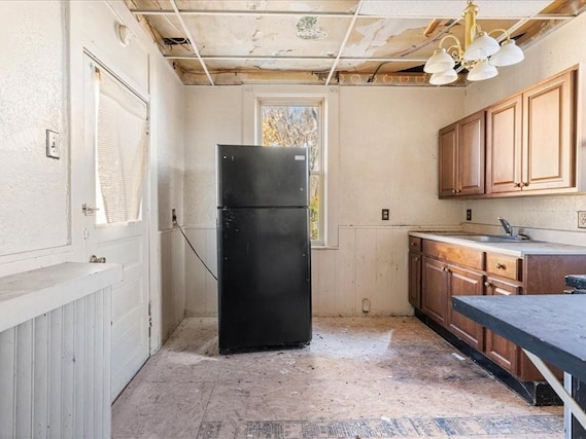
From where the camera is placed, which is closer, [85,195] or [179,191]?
[85,195]

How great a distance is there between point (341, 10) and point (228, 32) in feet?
2.99

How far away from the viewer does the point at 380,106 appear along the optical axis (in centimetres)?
360

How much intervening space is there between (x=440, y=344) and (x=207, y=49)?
3240 mm

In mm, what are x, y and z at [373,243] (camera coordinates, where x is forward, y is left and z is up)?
(3599, -837, -248)

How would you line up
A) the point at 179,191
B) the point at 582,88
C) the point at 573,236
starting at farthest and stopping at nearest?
the point at 179,191 > the point at 573,236 > the point at 582,88

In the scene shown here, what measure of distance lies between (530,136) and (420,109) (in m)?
1.44

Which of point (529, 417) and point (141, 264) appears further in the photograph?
point (141, 264)

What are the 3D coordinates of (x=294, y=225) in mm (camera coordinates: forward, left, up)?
(2733, -6, -49)

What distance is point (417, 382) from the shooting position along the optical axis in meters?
2.26

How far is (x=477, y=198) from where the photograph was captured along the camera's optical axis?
3.27 m

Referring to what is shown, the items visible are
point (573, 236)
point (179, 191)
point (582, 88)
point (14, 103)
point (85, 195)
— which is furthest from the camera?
point (179, 191)

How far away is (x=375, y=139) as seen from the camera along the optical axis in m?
3.61

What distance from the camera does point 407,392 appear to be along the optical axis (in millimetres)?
2145

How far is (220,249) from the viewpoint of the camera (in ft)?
8.57

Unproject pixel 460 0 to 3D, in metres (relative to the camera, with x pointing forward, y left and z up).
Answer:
(2.08, -1.00, 1.32)

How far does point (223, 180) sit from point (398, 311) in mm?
2307

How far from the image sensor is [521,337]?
828 mm

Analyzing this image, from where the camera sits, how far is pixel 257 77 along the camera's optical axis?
3497mm

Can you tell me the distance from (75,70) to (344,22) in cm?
192

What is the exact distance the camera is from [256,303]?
267 centimetres

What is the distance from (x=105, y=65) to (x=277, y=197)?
56.0 inches

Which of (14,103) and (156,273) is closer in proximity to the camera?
(14,103)
